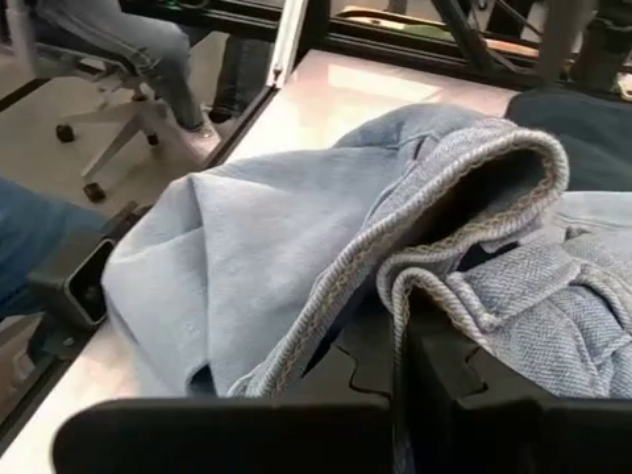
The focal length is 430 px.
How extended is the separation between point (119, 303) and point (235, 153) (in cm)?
21.7

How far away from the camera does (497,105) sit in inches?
19.29

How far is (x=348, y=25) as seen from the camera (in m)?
0.579

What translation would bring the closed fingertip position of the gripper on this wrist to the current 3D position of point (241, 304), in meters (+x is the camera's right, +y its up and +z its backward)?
(-0.052, -0.011, -0.082)

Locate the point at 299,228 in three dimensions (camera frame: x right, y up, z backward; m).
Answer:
(-0.007, 0.004, -0.208)

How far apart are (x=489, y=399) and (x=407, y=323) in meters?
0.031

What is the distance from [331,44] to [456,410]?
0.574 m

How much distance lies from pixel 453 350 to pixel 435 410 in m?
0.010

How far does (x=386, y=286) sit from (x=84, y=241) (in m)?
0.229

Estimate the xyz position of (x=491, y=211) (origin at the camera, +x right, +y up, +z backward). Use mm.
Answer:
(41, 6, -97)

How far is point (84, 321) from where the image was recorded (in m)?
0.269

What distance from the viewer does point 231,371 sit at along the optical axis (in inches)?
6.98

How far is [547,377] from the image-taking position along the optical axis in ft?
0.302

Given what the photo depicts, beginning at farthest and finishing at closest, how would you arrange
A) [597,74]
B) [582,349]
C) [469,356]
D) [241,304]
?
[597,74] → [241,304] → [582,349] → [469,356]

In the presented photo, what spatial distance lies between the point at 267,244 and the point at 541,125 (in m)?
0.316

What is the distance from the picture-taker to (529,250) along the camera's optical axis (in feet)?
0.326

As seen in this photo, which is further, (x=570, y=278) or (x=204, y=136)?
(x=204, y=136)

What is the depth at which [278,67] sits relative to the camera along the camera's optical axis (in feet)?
1.678

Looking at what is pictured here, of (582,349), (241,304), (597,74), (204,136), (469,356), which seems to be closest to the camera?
(469,356)

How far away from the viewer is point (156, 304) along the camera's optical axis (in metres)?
0.221

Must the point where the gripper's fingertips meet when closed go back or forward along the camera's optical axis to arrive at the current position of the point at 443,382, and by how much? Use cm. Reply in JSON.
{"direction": "back", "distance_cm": 4.5}

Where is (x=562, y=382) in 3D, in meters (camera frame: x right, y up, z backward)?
(0.056, -0.033, -0.091)

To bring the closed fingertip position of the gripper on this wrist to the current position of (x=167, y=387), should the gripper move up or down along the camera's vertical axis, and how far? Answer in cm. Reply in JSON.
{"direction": "down", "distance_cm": 5.5}

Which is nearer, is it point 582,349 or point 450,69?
point 582,349

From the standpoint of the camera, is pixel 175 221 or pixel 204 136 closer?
pixel 175 221

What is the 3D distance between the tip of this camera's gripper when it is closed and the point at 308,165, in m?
0.138

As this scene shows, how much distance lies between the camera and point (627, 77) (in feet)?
1.588
